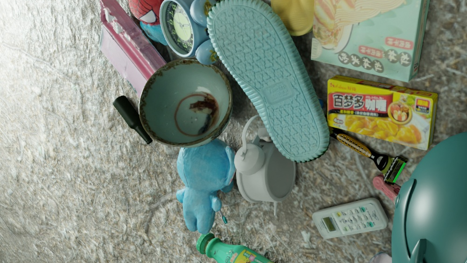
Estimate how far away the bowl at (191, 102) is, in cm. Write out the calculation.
Edges: (139, 102), (232, 102)
Real size across the view ≈ 16.5 cm
Size in pixels = 232 - 139 = 93 px
Focal length ≈ 430 px
Depth = focal length * real size / size in pixels = 430 * 16.5 / 93 = 76.3 cm
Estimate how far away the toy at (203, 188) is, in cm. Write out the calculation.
Edges: (206, 143), (206, 233)
Real size across the view ≈ 16.9 cm
Size in pixels = 233 - 143 = 90 px
Depth = focal length * real size / size in pixels = 430 * 16.9 / 90 = 80.7 cm
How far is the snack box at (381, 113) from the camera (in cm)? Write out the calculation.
Edges: (326, 101), (434, 122)
Real size across the view ≈ 15.3 cm
Size in pixels = sqrt((434 - 326)^2 + (122 - 101)^2) = 110 px
Depth = focal length * real size / size in pixels = 430 * 15.3 / 110 = 59.8 cm
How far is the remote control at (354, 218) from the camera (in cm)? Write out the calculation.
Edges: (316, 227), (384, 211)
Real size across the view ≈ 11.2 cm
Size in pixels = sqrt((384 - 316)^2 + (227 - 211)^2) = 70 px
Depth = focal length * real size / size in pixels = 430 * 11.2 / 70 = 68.8 cm
